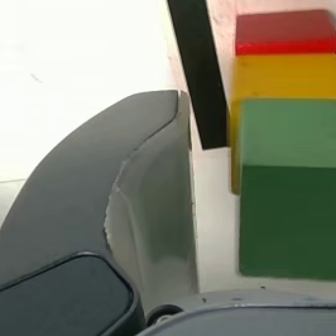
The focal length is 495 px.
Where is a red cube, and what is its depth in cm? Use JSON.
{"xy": [286, 30], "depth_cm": 20.2}
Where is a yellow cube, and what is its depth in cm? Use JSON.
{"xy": [289, 76], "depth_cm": 17.3}
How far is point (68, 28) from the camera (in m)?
0.240
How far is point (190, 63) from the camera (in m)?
0.243
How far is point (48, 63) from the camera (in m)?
0.251
